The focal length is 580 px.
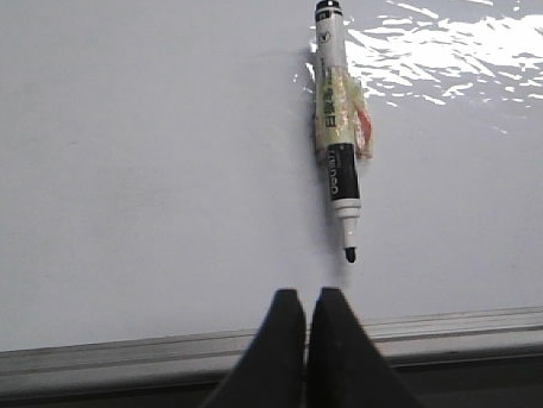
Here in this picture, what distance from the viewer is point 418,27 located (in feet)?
1.058

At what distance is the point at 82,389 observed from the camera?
0.919ft

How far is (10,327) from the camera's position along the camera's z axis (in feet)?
0.954

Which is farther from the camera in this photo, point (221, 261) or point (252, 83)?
point (252, 83)

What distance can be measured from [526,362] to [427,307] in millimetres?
52

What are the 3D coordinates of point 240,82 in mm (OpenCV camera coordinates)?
(-17, -66, 318)

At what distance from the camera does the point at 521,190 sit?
0.299 meters

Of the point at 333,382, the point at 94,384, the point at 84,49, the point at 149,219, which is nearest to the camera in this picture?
the point at 333,382

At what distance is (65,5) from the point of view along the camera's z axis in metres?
0.332

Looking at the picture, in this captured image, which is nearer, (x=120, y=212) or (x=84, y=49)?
(x=120, y=212)

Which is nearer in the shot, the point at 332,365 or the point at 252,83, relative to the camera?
the point at 332,365

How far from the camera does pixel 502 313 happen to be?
285mm

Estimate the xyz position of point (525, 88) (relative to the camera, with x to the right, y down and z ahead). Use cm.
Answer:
(13.9, -6.3, 31.2)

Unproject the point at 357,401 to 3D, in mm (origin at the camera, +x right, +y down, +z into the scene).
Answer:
(11, 25, 77)

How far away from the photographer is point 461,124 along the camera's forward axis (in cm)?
30.9

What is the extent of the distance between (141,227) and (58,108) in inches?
3.16

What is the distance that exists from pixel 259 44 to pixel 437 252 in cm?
14.8

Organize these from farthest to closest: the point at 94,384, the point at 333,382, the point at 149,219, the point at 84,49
the point at 84,49
the point at 149,219
the point at 94,384
the point at 333,382

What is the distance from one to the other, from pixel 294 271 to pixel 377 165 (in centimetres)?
7.0

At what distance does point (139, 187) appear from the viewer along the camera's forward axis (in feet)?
1.002

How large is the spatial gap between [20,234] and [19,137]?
0.052m

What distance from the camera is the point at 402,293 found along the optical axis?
28.9 centimetres

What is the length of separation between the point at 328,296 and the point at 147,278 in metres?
0.199
